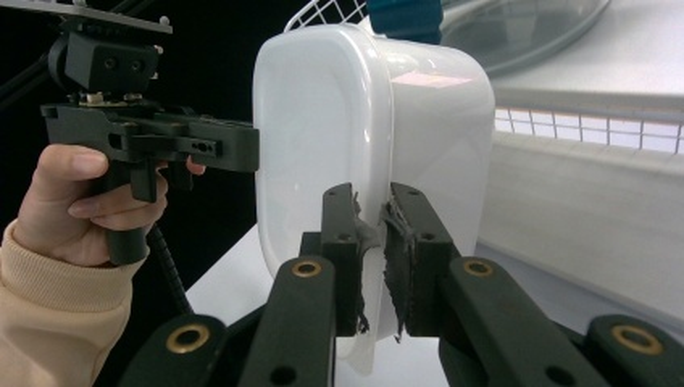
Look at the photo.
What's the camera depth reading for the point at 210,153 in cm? 19 cm
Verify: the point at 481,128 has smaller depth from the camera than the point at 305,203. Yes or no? Yes
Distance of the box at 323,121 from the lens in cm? 15 cm
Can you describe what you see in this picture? Black gripper jaws with worn tips are at the rim of a glossy white container, while a hand in a pale peach sleeve holds another black device on the left, near white wire mesh and a pale surface.
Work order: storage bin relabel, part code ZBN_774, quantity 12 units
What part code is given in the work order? The part code is ZBN_774.
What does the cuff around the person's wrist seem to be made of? It seems to be made of soft, ribbed fabric.
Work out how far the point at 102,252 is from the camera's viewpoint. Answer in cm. 25 cm
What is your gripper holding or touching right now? My gripper's jaws are closed on the edge of a white container.
